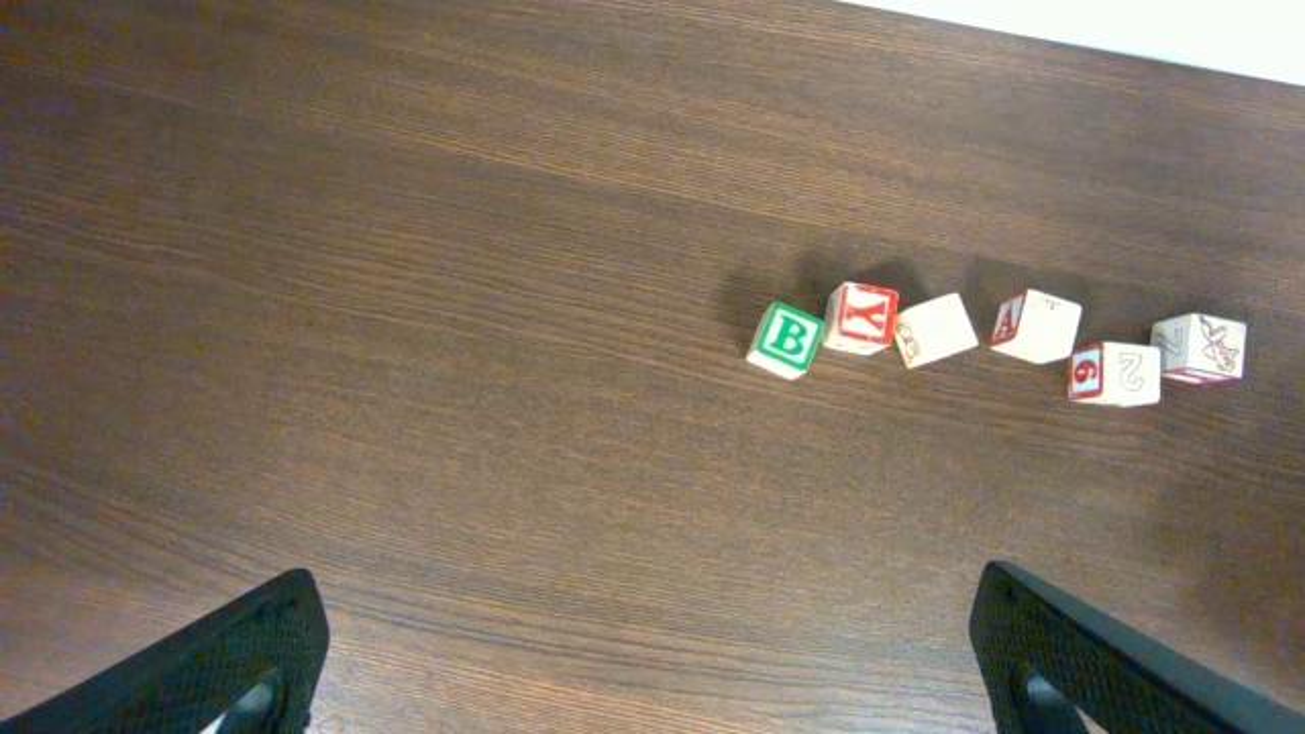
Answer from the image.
The real width of the red-lettered cube at [859, 312] is roughly 3.5 cm.
